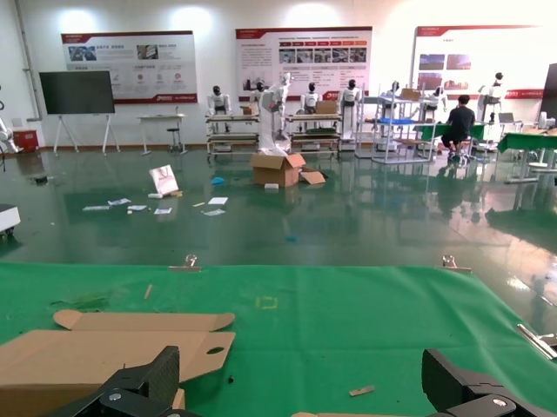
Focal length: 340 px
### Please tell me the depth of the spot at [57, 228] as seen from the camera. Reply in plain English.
In camera coordinates, the spot at [57, 228] has a depth of 11 feet.

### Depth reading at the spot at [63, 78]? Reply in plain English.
Relative to the camera, the spot at [63, 78] sits at a depth of 20 feet.

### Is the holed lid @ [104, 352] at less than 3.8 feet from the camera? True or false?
true

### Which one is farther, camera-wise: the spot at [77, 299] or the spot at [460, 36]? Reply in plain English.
Comparing how far the spot at [77, 299] and the spot at [460, 36] are from the camera, the farther is the spot at [460, 36].

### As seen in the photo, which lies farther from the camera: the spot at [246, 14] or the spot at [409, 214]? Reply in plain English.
Of the spot at [246, 14] and the spot at [409, 214], the one farther from the camera is the spot at [246, 14].

